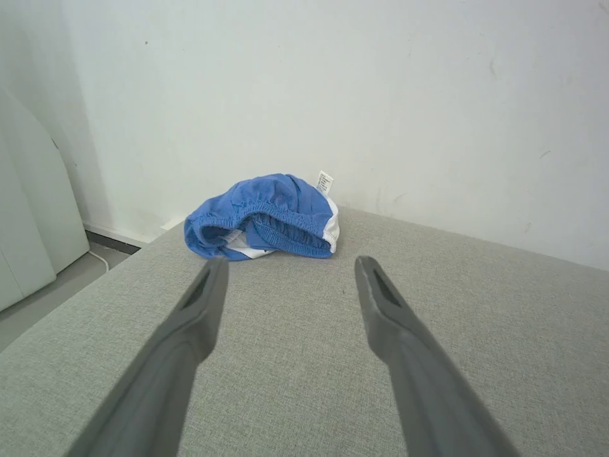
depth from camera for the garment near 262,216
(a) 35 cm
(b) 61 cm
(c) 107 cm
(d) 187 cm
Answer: (a)
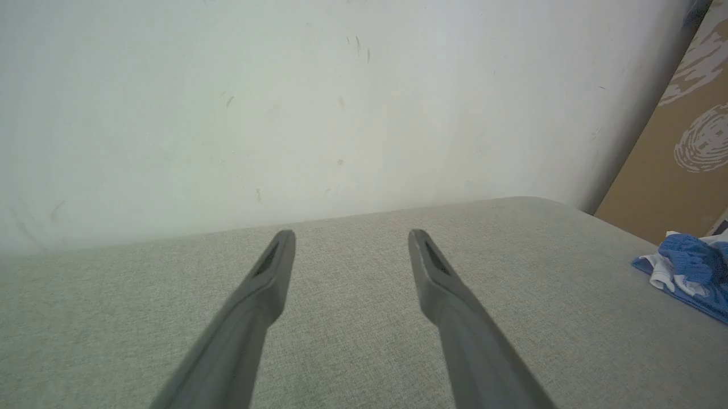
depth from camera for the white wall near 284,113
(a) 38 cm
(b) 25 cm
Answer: (a)
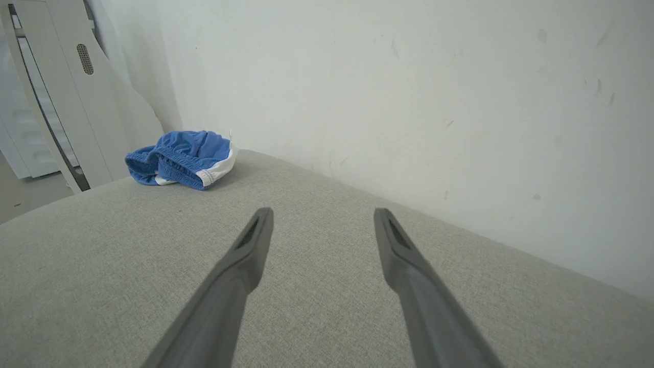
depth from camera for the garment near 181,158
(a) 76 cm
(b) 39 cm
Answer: (b)
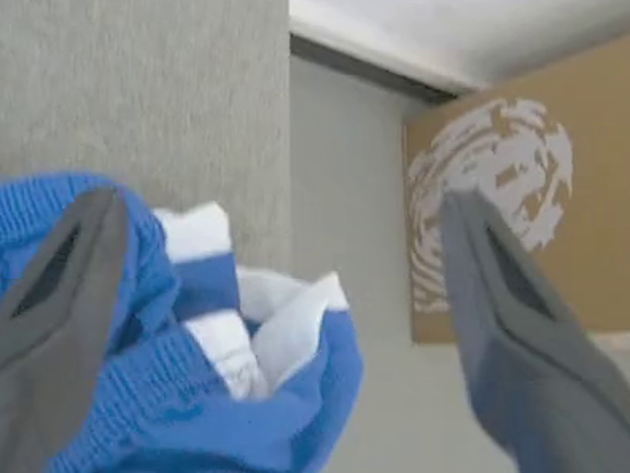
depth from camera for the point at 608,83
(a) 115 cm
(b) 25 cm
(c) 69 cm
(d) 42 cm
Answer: (c)
